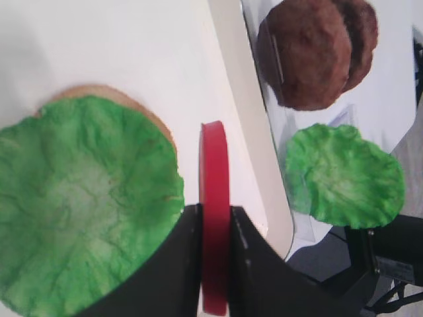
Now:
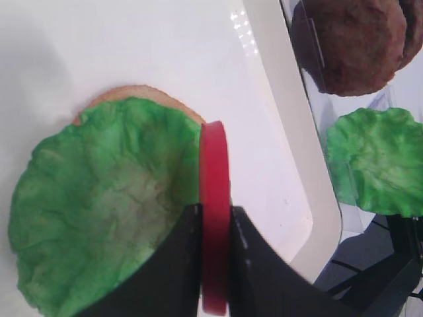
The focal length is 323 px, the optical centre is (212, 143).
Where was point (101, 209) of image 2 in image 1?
[54, 197]
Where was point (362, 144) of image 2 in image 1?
[317, 158]
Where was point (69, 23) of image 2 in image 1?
[38, 24]
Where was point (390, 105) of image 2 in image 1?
[349, 124]
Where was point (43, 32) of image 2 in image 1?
[12, 30]
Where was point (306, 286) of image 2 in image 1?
on the gripper
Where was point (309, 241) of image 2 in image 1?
hidden
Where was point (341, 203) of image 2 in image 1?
[295, 212]
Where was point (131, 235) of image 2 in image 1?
[83, 225]
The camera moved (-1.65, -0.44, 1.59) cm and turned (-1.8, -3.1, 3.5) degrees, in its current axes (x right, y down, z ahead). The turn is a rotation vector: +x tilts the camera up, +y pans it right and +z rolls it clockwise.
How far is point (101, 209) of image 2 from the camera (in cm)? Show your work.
Same point in image 1: (54, 197)
Lens distortion: small
Corrected for the turn = (54, 197) rotated by (1.8, 3.1, -3.5) degrees = (79, 194)
Parallax in x = 79 − 101 = -22 px
Pixels from centre = 79 − 212 = -133 px
Depth = (focal length × move right − pixels from centre × move ahead) / parallax = (323 × (-1.65) − (-133) × 1.59) / (-22) = (-532.95 − (-211.47)) / (-22) = -321.48 / (-22) = 14.6 cm
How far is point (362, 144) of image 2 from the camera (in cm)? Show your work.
Same point in image 1: (317, 158)
Lens distortion: small
Corrected for the turn = (317, 158) rotated by (1.8, 3.1, -3.5) degrees = (337, 141)
Parallax in x = 337 − 362 = -25 px
Pixels from centre = 337 − 212 = 125 px
Depth = (focal length × move right − pixels from centre × move ahead) / parallax = (323 × (-1.65) − 125 × 1.59) / (-25) = (-532.95 − 198.75) / (-25) = -731.7 / (-25) = 29.3 cm
